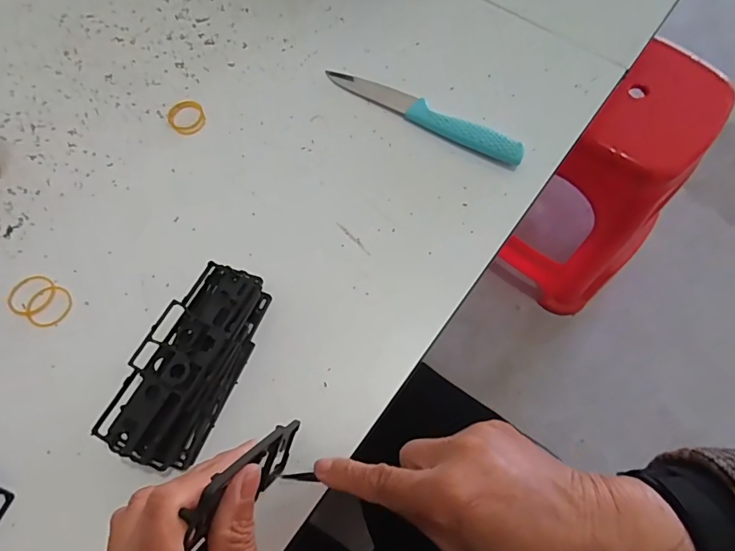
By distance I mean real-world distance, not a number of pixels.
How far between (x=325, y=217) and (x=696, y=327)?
4.305 feet

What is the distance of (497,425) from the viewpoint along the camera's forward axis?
25.8cm

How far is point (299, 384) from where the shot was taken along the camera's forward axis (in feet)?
1.03

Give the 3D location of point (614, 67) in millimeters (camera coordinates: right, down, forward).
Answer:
(222, -187, 419)

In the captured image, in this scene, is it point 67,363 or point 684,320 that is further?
point 684,320

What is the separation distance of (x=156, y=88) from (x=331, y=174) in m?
0.18

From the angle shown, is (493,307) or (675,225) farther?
(675,225)

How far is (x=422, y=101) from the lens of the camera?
392mm

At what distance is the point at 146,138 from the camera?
0.39 metres

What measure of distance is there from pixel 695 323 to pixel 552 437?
584mm

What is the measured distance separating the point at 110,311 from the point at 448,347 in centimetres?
86.0

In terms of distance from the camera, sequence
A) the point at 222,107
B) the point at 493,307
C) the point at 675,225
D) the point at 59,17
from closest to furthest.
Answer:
1. the point at 222,107
2. the point at 59,17
3. the point at 493,307
4. the point at 675,225

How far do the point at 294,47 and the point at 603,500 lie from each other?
42.1cm

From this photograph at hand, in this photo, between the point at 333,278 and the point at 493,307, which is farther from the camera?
the point at 493,307

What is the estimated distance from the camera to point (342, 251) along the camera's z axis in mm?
350

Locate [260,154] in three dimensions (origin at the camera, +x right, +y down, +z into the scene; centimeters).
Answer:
(-8.9, -10.0, 38.5)

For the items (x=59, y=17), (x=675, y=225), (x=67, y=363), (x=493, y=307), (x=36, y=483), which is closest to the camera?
(x=36, y=483)

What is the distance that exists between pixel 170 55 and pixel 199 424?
33.5 centimetres

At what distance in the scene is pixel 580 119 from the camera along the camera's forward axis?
1.287ft

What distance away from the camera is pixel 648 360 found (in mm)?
1049

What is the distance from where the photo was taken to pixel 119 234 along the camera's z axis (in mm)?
357

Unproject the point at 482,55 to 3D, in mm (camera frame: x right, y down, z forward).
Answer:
(105, -201, 425)

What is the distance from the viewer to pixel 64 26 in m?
0.45
